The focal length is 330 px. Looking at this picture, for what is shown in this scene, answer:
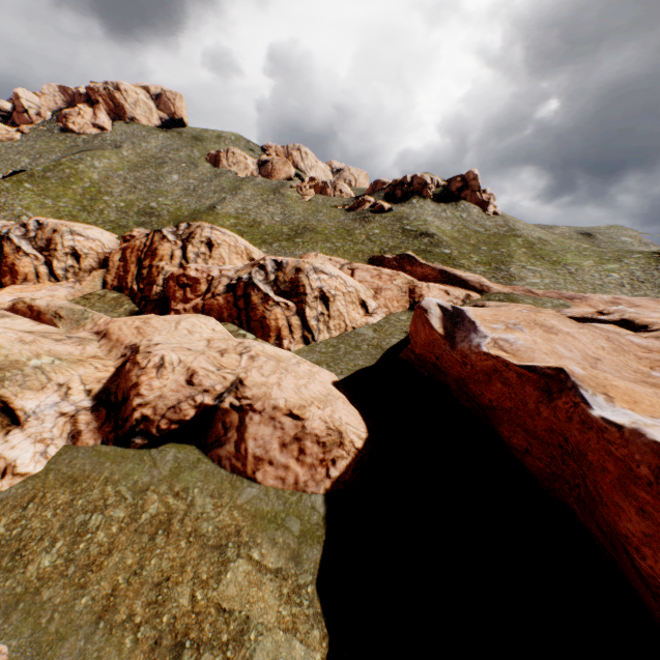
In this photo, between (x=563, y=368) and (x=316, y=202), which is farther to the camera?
(x=316, y=202)

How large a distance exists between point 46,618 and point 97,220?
64628 mm

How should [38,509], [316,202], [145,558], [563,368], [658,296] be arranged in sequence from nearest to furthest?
[563,368], [145,558], [38,509], [658,296], [316,202]

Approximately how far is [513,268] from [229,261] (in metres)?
35.4

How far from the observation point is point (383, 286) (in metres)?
34.7

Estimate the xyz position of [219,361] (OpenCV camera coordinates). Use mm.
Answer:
(-6558, 1828, 19623)

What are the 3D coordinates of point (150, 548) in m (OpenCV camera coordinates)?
(-6.97, 8.50, 12.93)

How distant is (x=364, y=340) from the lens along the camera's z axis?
92.7 ft

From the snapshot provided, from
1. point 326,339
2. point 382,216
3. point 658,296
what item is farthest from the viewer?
point 382,216

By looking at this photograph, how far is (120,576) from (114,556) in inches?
34.9

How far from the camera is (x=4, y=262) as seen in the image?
35.8 meters

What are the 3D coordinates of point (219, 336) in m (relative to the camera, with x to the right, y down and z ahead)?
(-8.23, 0.45, 24.62)

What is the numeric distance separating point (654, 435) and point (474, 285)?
30.4 metres

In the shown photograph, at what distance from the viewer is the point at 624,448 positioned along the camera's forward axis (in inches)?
346

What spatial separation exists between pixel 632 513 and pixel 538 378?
460 cm

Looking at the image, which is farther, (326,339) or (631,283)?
(631,283)

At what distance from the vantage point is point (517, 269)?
139ft

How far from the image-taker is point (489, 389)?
15.5 m

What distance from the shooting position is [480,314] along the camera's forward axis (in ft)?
60.6

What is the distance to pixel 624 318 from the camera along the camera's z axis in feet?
71.3

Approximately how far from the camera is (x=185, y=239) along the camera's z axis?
37284 mm

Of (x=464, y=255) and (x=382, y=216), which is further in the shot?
(x=382, y=216)

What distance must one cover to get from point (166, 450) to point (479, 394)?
1602 cm
